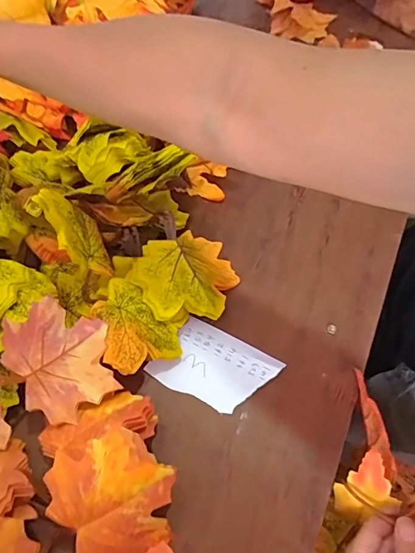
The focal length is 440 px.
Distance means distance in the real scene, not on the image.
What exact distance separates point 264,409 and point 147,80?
244 mm

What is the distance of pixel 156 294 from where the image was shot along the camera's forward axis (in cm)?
37.3

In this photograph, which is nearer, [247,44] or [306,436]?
[247,44]

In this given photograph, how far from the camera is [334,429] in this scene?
0.33m

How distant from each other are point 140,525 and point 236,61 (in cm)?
28.4

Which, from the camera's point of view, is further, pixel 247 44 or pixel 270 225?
pixel 270 225

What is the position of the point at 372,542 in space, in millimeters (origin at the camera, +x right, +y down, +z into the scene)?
(114, 184, 288)

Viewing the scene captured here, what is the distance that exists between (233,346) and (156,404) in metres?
0.08

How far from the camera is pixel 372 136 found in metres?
0.21

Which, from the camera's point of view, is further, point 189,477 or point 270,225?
point 270,225

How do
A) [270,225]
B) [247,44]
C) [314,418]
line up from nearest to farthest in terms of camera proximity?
[247,44], [314,418], [270,225]

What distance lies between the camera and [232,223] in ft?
1.51

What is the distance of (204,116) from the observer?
27.9 centimetres

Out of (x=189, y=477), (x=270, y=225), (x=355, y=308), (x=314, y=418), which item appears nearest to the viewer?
(x=189, y=477)

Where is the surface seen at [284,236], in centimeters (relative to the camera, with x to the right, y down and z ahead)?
(7.4, -3.6, 44.1)

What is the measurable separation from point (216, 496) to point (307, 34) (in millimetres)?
624

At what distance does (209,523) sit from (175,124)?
0.27 metres

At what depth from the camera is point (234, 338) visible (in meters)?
0.38

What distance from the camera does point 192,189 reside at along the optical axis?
479 mm

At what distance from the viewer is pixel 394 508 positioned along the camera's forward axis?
0.992ft

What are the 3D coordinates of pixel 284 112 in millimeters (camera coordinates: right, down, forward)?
(39, -83, 244)

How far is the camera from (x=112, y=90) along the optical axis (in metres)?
0.29

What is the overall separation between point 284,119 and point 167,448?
234 mm
